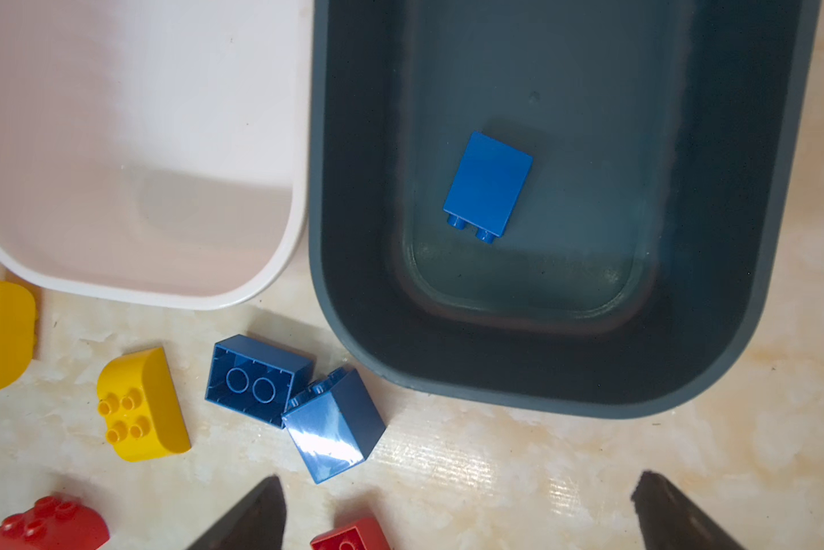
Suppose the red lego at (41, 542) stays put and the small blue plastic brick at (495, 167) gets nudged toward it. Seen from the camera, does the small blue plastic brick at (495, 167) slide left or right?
left
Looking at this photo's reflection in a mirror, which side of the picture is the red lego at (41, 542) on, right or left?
right
